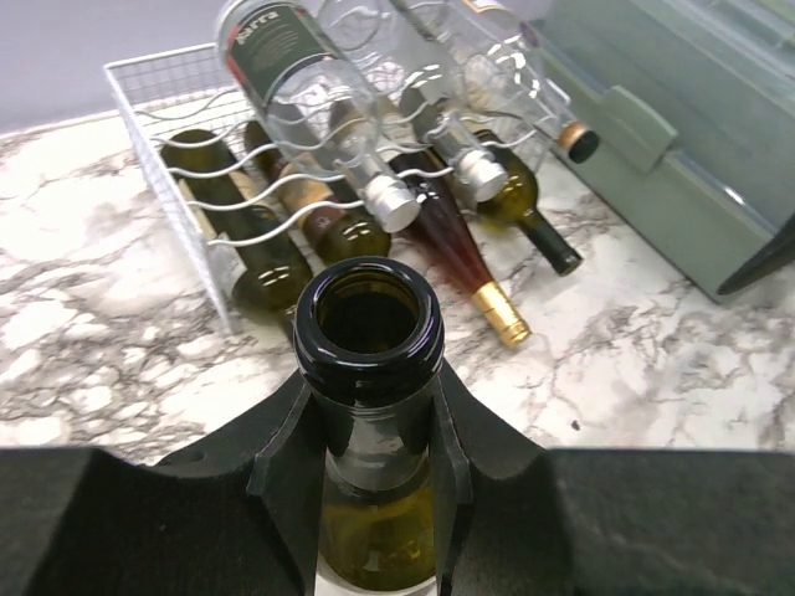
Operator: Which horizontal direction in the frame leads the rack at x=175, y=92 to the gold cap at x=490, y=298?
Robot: Right
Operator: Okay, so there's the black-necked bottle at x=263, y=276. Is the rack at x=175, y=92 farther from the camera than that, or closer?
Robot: Farther
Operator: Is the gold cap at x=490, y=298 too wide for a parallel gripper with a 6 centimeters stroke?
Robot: No
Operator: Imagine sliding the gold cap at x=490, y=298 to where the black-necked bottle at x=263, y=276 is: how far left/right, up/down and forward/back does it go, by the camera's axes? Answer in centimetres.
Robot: 19.9 centimeters to the left, 1.8 centimeters up and 6.6 centimeters back
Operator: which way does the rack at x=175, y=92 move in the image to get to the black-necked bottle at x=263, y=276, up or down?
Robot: Down
